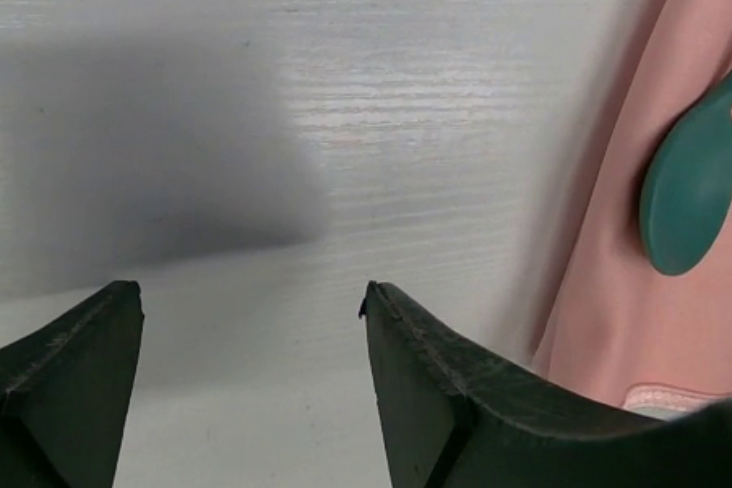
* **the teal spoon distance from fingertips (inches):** 4.7
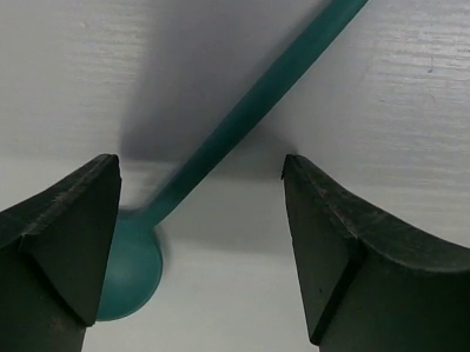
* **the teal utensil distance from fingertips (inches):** 2.1
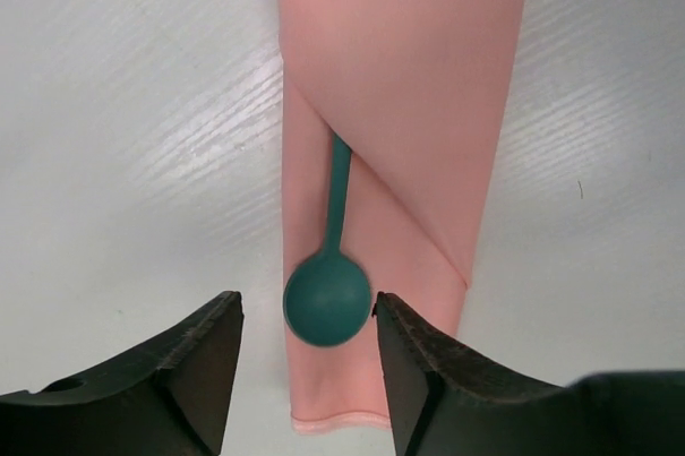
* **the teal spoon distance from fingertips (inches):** 2.4
